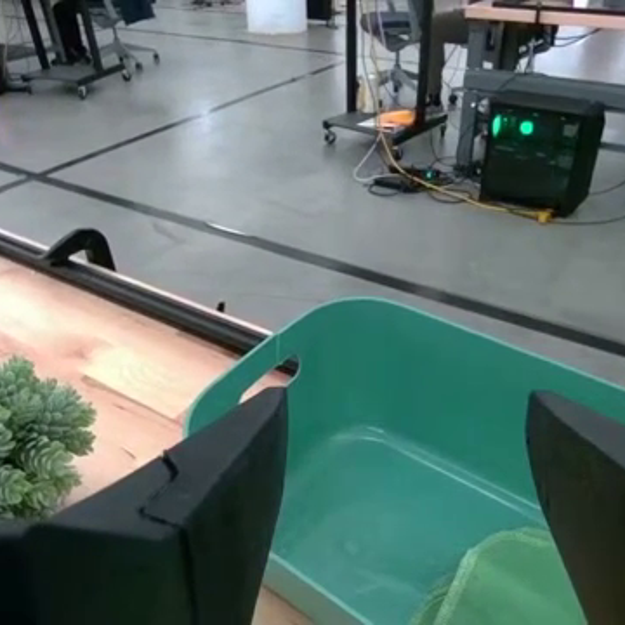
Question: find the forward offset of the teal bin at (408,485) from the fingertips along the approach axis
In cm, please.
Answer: 25.5 centimeters

